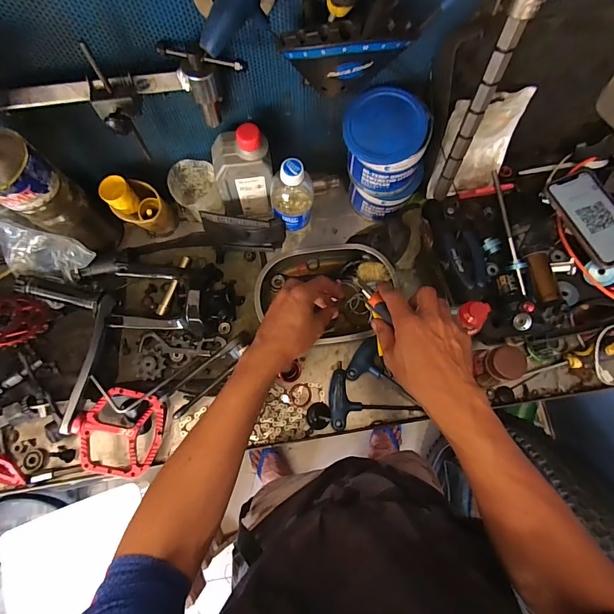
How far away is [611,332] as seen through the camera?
583 millimetres

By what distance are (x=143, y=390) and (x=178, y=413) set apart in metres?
0.07

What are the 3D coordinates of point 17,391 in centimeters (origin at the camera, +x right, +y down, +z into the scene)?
(-43.1, 12.5, 55.5)

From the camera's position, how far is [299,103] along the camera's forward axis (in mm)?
490

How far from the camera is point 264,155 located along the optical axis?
49.0 cm

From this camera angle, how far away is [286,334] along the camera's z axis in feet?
1.44

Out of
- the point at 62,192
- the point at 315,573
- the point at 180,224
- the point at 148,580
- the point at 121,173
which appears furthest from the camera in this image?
the point at 180,224

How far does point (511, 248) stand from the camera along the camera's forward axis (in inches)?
20.68

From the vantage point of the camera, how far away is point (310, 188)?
537 millimetres

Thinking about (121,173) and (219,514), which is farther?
(121,173)

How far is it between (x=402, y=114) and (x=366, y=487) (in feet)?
1.54

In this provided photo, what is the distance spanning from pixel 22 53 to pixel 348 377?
531 millimetres

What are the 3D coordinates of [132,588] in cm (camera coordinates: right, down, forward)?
(-13.5, 21.9, 29.0)

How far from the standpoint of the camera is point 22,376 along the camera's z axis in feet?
1.80

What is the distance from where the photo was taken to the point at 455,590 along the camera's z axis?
288 millimetres

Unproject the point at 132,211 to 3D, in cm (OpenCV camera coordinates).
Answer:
(-25.7, -14.1, 55.0)

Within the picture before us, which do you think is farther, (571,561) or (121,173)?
(121,173)

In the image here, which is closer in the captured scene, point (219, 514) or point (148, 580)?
point (148, 580)

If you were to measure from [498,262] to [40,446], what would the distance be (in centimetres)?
74.0

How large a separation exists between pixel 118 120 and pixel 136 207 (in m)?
0.18

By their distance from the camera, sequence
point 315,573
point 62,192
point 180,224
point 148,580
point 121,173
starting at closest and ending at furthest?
point 148,580 < point 315,573 < point 62,192 < point 121,173 < point 180,224

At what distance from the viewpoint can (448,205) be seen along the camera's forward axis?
1.954 ft

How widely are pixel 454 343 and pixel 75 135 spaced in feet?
1.75
